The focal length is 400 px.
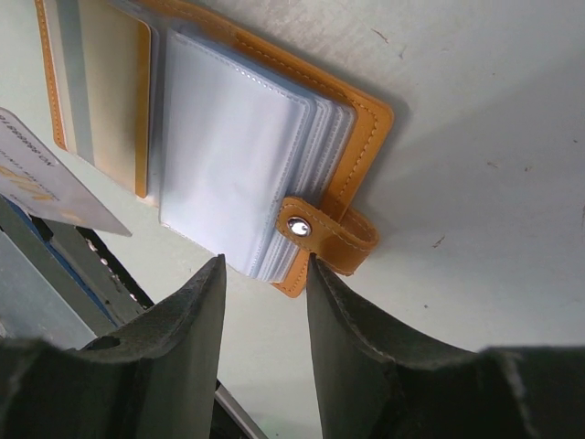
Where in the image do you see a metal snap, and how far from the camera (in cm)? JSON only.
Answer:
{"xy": [308, 230], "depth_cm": 14.3}

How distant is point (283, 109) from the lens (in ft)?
0.401

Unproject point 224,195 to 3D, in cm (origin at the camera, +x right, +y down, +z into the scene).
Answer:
(-2.8, -1.0, 15.8)

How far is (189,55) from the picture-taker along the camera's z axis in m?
0.130

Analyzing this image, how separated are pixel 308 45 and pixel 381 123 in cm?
3.4

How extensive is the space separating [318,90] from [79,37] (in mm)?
103

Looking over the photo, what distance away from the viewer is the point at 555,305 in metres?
0.131

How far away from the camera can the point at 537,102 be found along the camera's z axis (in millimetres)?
103

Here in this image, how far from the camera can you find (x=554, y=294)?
130 millimetres

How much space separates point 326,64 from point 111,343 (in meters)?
0.099

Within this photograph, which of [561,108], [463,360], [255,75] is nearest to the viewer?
[463,360]

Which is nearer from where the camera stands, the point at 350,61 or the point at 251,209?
the point at 350,61

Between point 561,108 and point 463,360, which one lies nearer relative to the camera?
point 463,360

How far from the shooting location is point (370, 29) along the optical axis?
11.2 cm

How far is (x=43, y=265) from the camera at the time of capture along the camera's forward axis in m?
0.333

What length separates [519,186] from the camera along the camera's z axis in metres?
0.116

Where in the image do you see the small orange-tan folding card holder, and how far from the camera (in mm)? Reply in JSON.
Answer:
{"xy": [244, 146], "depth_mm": 138}

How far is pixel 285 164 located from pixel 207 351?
2.55 inches

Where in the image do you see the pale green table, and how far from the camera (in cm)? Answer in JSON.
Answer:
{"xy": [518, 137], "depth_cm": 11.0}

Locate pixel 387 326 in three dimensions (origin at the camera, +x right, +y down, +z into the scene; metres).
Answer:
(0.020, 0.023, 0.084)
